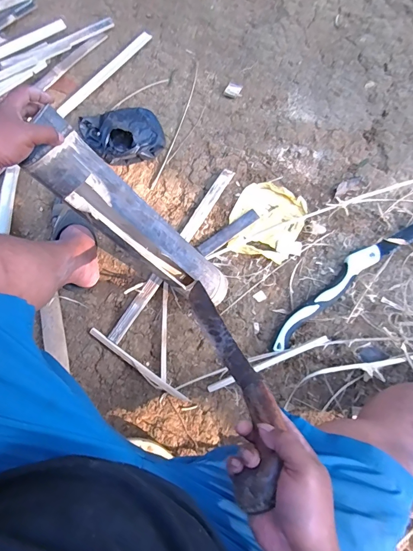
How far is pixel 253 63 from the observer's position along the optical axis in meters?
0.978

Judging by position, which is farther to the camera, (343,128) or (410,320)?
(343,128)

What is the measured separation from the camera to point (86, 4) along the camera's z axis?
1022mm

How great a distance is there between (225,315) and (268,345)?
0.360 ft

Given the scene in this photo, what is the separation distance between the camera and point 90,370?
0.733 meters

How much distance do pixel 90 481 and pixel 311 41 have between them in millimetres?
1188

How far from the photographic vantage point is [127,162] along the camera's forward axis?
33.67 inches

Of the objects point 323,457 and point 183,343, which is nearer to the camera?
point 323,457

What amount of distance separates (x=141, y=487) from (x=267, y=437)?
135 millimetres

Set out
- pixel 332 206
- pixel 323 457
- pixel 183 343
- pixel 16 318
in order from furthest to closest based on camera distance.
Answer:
pixel 332 206 > pixel 183 343 > pixel 323 457 > pixel 16 318

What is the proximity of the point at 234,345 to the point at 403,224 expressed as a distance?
22.70 inches

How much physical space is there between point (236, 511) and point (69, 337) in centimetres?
51.0

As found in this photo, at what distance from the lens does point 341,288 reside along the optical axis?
2.593 ft

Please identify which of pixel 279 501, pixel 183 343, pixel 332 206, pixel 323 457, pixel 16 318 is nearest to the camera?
pixel 279 501

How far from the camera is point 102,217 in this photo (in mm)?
532

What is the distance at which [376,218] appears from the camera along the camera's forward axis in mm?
858

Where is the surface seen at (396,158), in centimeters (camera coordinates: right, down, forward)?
(46.7, -29.3, 91.0)

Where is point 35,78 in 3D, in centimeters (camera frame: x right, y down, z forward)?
(-46.1, -53.2, 88.2)

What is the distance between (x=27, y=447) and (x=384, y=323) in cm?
72.5

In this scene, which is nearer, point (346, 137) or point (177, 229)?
point (177, 229)

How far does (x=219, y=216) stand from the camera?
84.7cm

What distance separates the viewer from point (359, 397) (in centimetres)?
75.6

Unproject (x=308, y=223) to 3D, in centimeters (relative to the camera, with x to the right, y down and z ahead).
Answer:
(23.5, -12.3, 84.0)
